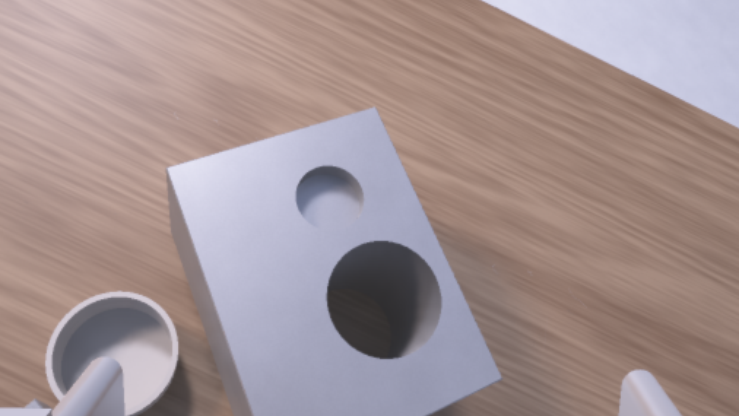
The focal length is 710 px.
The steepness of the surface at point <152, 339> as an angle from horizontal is 0 deg.
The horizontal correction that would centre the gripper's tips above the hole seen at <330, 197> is 0.088 m.
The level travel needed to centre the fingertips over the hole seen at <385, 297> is 0.060 m.
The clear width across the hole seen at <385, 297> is 0.044 m.
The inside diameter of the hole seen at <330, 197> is 0.027 m.
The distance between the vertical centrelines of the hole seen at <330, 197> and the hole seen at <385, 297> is 0.043 m.
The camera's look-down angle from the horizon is 66 deg.
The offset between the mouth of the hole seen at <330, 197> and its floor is 0.009 m.
